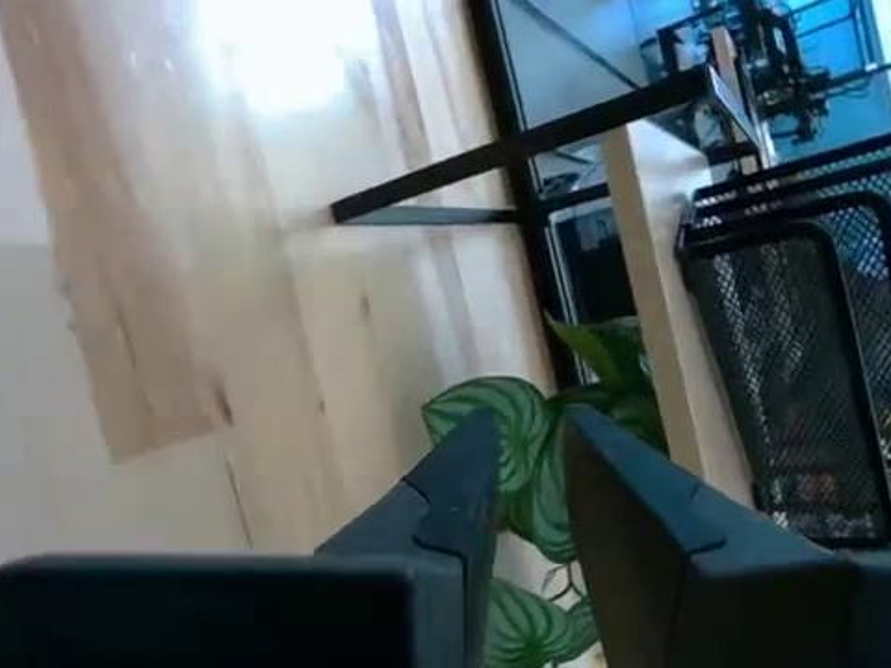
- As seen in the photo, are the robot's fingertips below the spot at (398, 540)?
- no
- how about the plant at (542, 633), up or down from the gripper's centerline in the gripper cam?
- down
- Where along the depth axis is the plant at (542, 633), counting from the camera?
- 11.1 inches
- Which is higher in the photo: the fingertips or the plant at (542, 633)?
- the fingertips
